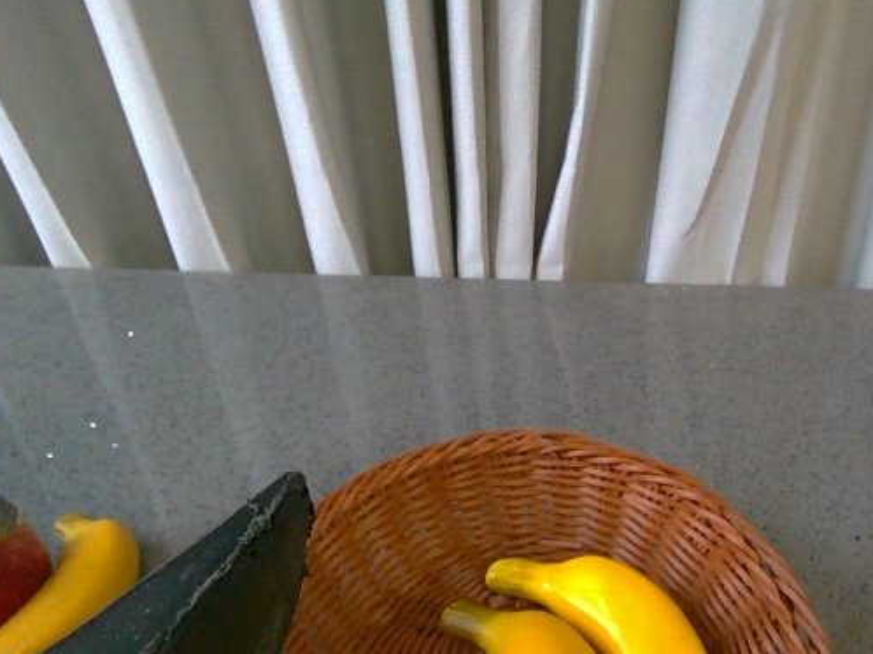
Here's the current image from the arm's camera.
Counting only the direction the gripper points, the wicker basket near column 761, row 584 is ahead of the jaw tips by 123 millimetres.
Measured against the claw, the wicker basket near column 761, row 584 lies right.
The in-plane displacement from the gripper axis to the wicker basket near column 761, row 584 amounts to 82 millimetres right and 162 millimetres down.
